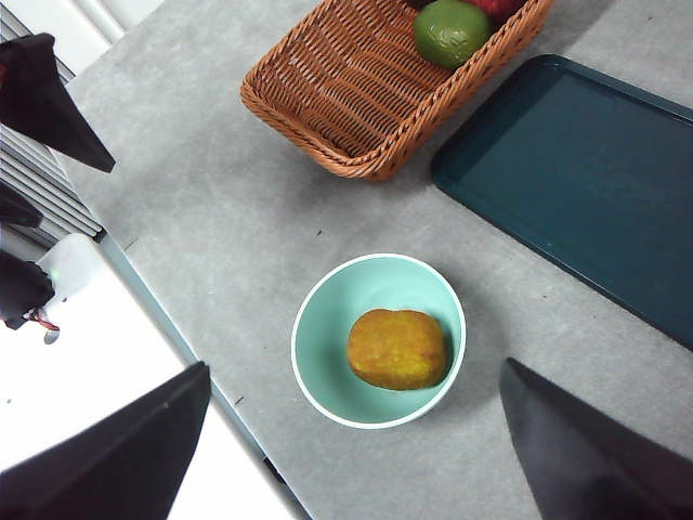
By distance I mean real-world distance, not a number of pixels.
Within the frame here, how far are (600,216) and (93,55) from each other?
1467 millimetres

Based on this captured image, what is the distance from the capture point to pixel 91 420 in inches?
16.70

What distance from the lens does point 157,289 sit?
1.540 feet

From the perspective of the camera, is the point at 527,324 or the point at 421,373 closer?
the point at 421,373

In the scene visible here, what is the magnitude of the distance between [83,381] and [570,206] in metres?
0.44

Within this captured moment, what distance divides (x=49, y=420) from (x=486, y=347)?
0.39 metres

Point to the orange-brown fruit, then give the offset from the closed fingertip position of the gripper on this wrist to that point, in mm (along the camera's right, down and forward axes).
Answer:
(397, 348), offset (27, 30, 202)

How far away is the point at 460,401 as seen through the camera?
1.126 feet

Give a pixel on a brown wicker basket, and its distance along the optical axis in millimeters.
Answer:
(347, 86), 502 millimeters

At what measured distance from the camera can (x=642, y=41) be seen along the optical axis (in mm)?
425

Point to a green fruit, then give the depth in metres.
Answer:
[452, 29], 0.417 metres

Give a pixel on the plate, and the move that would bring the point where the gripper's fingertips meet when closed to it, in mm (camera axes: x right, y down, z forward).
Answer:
(574, 172), offset (172, -97, 263)

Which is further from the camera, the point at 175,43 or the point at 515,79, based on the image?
the point at 175,43

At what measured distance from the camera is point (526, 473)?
0.11 meters

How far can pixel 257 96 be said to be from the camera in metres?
0.46

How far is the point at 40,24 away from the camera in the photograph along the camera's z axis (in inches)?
49.60

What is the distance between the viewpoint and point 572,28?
17.96 inches

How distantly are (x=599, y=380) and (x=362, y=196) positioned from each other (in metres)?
0.24

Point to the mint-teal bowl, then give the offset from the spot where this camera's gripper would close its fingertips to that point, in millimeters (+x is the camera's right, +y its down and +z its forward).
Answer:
(323, 350), offset (-25, 39, 240)

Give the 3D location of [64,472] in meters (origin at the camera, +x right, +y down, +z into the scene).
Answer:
(-0.044, 0.033, 0.074)

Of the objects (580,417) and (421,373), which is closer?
(580,417)

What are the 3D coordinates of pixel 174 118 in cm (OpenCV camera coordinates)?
(-21.3, -16.6, 57.9)
